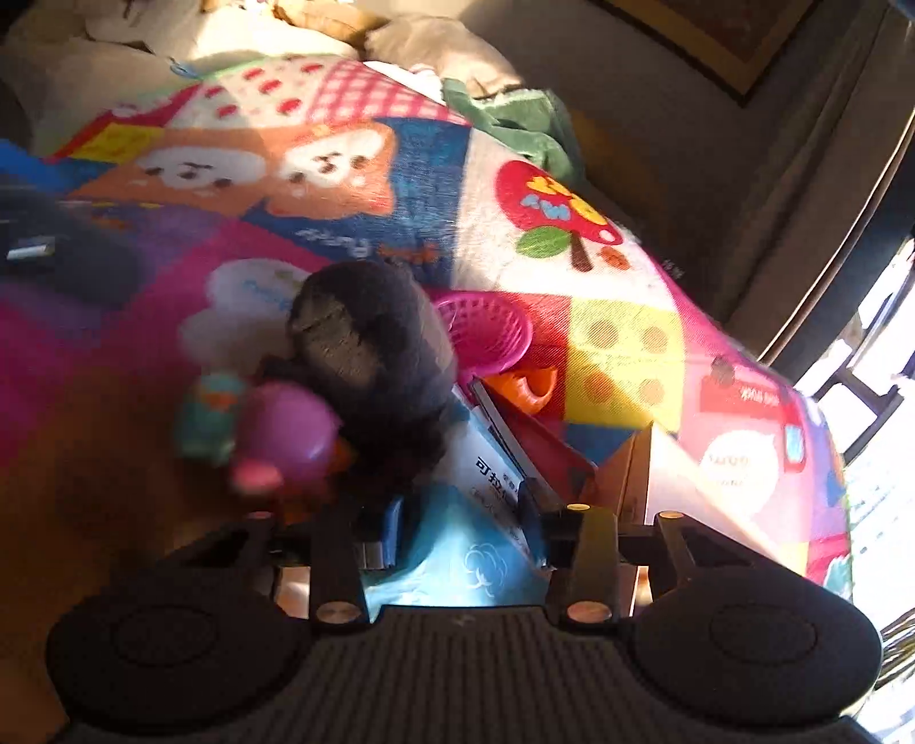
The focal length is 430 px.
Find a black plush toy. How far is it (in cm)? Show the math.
Location: (370, 339)
Edges: (300, 290), (440, 415)
Size in pixels = sqrt((440 - 300)**2 + (415 - 290)**2) = 188 px
Physical size ~ 7.6 cm
Distance = focal length * physical size / size in pixels = 430 * 7.6 / 188 = 17.4 cm
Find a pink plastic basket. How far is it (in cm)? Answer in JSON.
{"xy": [490, 332], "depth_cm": 28.0}
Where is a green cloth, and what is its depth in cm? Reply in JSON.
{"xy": [532, 122], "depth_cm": 75.7}
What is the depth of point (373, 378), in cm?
16.2
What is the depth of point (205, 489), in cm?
13.6
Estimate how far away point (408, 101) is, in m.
0.396
